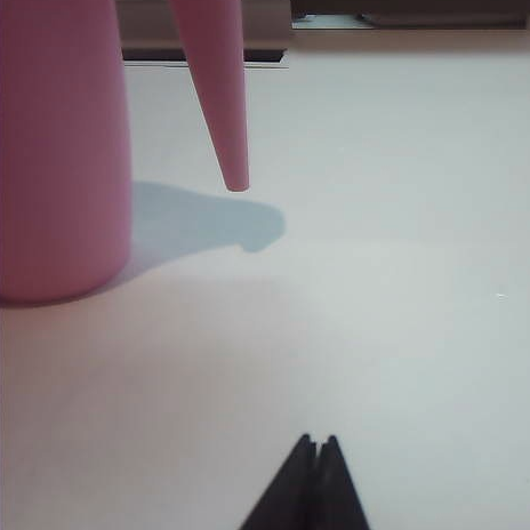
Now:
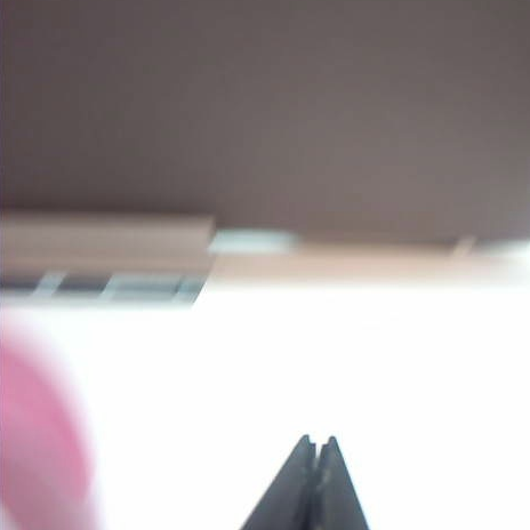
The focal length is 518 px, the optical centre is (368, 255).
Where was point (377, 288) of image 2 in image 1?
[447, 54]
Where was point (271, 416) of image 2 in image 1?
[354, 124]
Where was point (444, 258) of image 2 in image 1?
[515, 35]
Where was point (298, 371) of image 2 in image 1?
[376, 101]
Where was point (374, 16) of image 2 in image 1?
out of view
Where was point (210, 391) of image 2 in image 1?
[301, 111]
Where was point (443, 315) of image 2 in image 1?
[511, 70]
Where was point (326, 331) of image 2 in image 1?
[399, 80]
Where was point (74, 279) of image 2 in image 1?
[174, 50]
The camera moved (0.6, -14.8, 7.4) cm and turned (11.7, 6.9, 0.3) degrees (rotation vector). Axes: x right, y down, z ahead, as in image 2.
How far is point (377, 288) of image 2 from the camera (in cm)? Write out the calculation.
Match in image 1: (447, 54)
Lens distortion: small
Without the rotation = (447, 54) rotated by (-11.7, -6.9, -0.3) degrees = (381, 170)
Shift in y = 170 - 288 = -118 px
Pixels from centre = 170 - 255 = -85 px
Depth = (focal length * move down - pixels from centre * move ahead) / shift = (518 * (-14.8) - (-85) * 7.4) / (-118) = (-7666.4 - (-629)) / (-118) = -7037.4 / (-118) = 59.6 cm
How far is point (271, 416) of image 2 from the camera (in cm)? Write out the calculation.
Match in image 1: (354, 124)
Lens distortion: small
Without the rotation = (354, 124) rotated by (-11.7, -6.9, -0.3) degrees = (292, 232)
Shift in y = 232 - 416 = -184 px
Pixels from centre = 232 - 255 = -23 px
Depth = (focal length * move down - pixels from centre * move ahead) / shift = (518 * (-14.8) - (-23) * 7.4) / (-184) = (-7666.4 - (-170.2)) / (-184) = -7496.2 / (-184) = 40.7 cm
